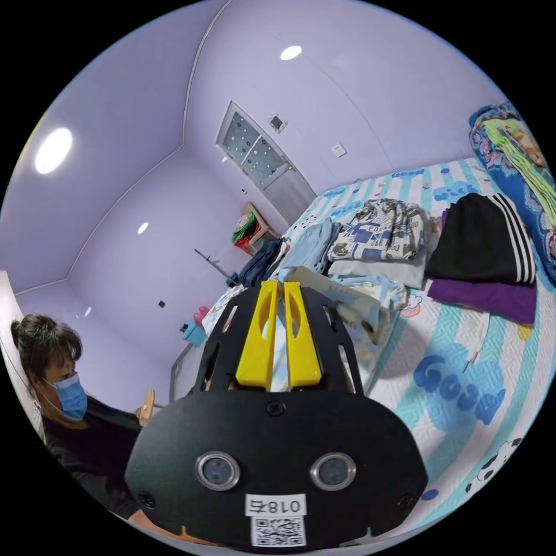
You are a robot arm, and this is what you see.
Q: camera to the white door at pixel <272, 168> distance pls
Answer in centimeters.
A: around 157.0 cm
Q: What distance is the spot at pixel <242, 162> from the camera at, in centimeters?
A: around 174.4 cm
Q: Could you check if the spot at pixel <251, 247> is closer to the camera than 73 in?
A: no
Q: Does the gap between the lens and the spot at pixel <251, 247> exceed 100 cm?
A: yes
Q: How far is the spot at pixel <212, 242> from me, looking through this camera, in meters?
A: around 2.579 m
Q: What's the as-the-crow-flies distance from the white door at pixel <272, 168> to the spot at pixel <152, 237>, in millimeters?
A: around 2088 mm
